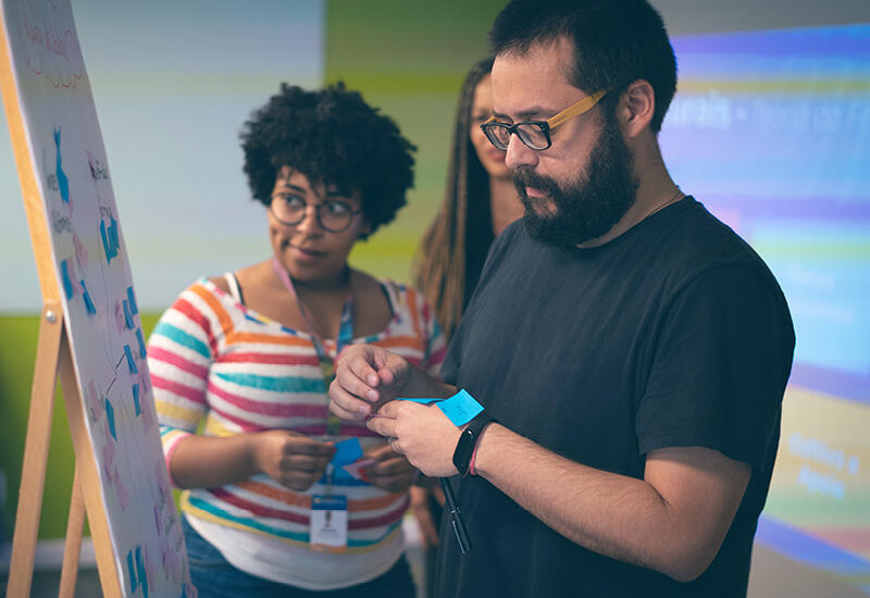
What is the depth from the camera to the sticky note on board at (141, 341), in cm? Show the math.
Edge pixels: (139, 328), (144, 359)
Physical size parallel to the image plane: about 5.7 cm
Size in the image = sqrt((144 - 139)^2 + (359 - 328)^2) = 31 px
Focal length: about 770 px
Depth = focal length * physical size / size in the image = 770 * 5.7 / 31 = 141.6 cm
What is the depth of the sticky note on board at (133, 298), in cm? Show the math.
Edge pixels: (129, 286), (135, 314)
Physical size parallel to the image plane: about 5.3 cm
Size in the image = sqrt((135 - 129)^2 + (314 - 286)^2) = 29 px
Depth = focal length * physical size / size in the image = 770 * 5.3 / 29 = 140.7 cm
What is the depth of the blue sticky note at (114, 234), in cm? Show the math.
Edge pixels: (110, 213), (110, 255)
Physical size parallel to the image plane: about 7.3 cm
Size in the image = 255 - 213 = 42 px
Depth = focal length * physical size / size in the image = 770 * 7.3 / 42 = 133.8 cm
